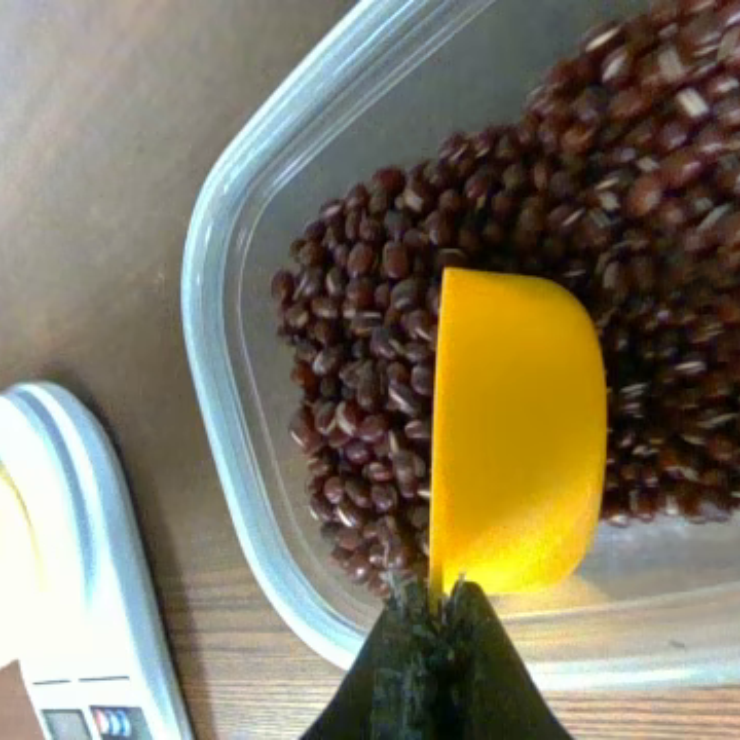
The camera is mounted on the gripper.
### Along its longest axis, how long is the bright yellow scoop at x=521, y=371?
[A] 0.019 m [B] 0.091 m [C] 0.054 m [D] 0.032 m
C

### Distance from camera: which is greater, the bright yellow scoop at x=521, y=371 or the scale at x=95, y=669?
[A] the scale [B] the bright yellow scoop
A

